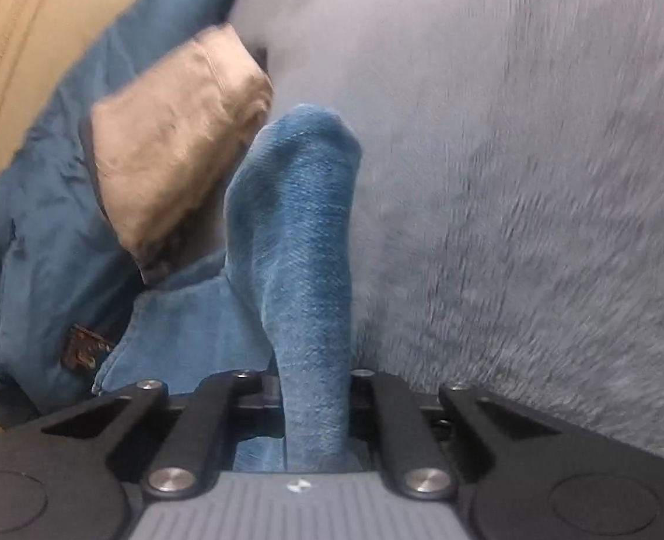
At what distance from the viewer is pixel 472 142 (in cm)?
18.9

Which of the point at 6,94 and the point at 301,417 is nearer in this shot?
the point at 301,417

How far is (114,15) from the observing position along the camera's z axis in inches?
40.76

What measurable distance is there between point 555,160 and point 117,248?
64.1 cm

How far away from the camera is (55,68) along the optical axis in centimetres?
98.1

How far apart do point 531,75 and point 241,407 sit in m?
0.171

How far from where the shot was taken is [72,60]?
1.003m

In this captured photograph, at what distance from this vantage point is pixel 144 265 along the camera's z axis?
58.0 centimetres

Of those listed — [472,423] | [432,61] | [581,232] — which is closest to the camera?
[472,423]

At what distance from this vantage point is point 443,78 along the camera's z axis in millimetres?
209

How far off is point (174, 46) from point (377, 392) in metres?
0.738

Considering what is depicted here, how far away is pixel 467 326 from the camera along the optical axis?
0.174 meters

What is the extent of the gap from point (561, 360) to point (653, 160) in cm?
7.5

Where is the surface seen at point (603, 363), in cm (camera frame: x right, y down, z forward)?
(8.9, 3.1, 12.1)

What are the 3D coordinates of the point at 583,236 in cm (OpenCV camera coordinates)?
(8.9, -1.1, 13.5)

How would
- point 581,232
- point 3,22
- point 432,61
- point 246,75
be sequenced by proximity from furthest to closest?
point 3,22, point 246,75, point 432,61, point 581,232

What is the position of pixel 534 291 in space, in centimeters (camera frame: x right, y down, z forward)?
(7.5, 0.8, 14.9)

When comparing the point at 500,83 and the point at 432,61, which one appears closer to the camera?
the point at 500,83

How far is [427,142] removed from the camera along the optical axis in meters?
0.213

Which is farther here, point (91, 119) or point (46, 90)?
point (46, 90)

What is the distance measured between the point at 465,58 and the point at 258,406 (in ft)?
0.626

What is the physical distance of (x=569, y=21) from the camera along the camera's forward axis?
0.145 meters

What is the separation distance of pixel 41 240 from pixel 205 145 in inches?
17.08
